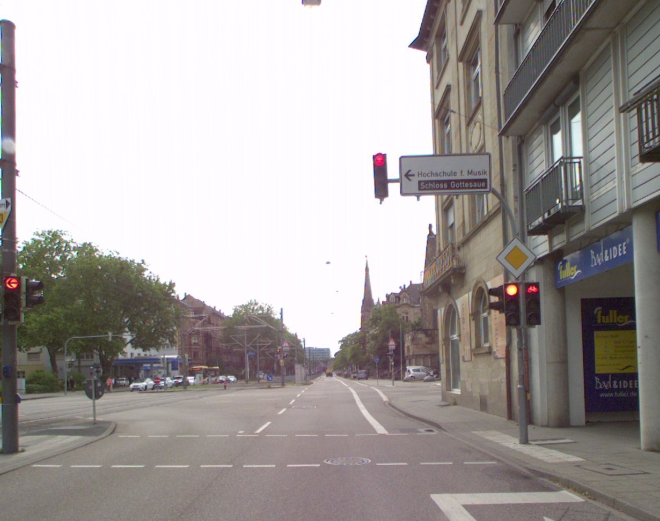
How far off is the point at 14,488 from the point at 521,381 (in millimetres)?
10809

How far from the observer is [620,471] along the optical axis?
6.42 metres

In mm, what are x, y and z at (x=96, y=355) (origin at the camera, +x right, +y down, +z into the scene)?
(-34237, 13667, 74237)

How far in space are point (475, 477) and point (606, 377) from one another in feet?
23.4

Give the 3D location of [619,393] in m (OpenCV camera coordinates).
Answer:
(6.77, 3.08, 11.98)

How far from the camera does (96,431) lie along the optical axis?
11876 millimetres

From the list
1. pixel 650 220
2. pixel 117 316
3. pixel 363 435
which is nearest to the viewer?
pixel 650 220

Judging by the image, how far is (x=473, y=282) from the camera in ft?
55.6

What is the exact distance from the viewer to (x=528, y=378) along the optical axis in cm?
1250

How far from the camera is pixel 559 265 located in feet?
39.8

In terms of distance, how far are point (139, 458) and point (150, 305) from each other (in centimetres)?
7278

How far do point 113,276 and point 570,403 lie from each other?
214ft

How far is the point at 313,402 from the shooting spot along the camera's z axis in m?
24.6

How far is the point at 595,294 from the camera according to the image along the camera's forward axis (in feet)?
40.7

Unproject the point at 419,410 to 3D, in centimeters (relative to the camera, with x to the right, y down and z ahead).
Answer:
(315, 529, 1796)

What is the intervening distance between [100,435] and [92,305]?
7145 centimetres

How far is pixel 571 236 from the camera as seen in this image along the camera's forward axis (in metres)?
10.9

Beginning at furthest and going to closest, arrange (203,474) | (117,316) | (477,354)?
(117,316)
(477,354)
(203,474)

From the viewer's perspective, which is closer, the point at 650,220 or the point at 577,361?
the point at 650,220

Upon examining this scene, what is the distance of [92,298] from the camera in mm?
76414

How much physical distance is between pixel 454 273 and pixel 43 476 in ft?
46.0

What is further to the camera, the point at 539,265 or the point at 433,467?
the point at 539,265

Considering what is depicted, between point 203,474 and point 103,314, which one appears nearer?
point 203,474
